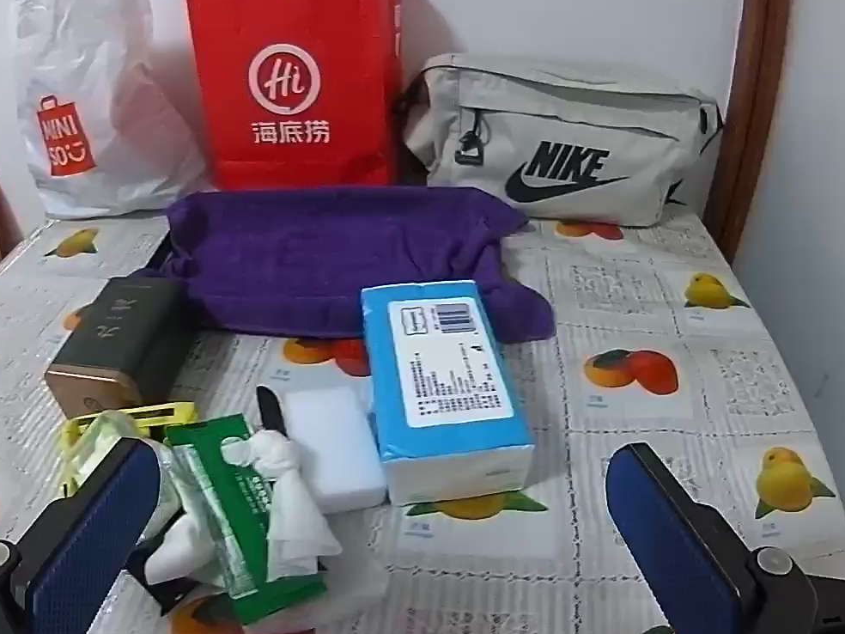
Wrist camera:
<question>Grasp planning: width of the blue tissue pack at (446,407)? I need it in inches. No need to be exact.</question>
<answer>Approximately 3 inches</answer>
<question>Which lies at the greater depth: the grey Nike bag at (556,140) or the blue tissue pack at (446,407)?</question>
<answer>The grey Nike bag</answer>
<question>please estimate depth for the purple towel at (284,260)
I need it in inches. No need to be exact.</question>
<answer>Approximately 21 inches</answer>
